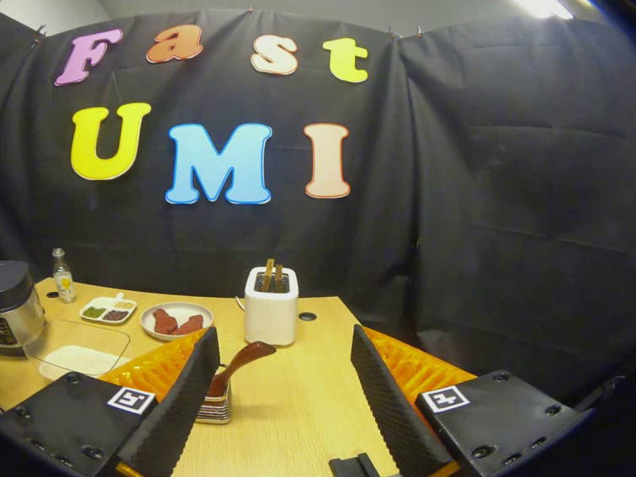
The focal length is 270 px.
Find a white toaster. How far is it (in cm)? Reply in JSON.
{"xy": [270, 304], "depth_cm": 58.0}
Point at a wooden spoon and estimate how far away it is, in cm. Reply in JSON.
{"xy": [255, 349], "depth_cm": 31.0}
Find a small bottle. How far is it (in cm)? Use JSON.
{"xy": [60, 271], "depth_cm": 60.3}
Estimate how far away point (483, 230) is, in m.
0.733
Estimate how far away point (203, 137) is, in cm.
87.7
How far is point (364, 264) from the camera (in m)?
1.016
